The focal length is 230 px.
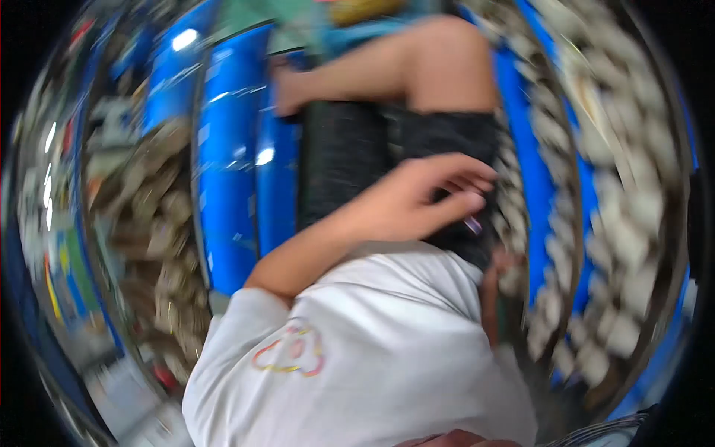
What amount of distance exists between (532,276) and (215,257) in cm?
124.7

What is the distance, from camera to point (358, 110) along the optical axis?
44.1 centimetres

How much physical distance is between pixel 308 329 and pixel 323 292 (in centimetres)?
6.2

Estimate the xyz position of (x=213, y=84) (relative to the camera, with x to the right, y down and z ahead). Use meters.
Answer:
(-0.608, -0.611, 0.692)

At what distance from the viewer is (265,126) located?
670mm

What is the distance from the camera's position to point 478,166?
21.4 cm

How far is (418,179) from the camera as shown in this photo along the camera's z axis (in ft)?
0.71

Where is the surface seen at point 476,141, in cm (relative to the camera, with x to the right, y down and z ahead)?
(18.5, -13.0, 29.7)

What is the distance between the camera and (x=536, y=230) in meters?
0.51

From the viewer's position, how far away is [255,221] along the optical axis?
0.75m

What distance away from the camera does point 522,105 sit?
16.73 inches

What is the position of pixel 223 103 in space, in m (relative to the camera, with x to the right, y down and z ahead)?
(-0.508, -0.474, 0.677)

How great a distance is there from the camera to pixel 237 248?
895mm

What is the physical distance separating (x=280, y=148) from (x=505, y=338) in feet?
5.11

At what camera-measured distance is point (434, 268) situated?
1.049 ft
